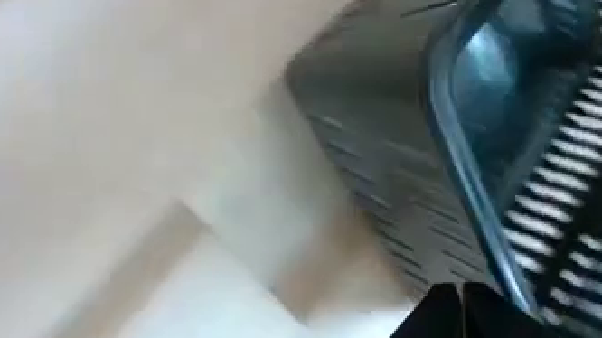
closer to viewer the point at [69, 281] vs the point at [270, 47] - the point at [69, 281]
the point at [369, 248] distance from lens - 15.6 cm
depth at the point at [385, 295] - 16.0 cm
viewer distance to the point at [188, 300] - 12.8 cm
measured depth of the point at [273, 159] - 13.8 cm
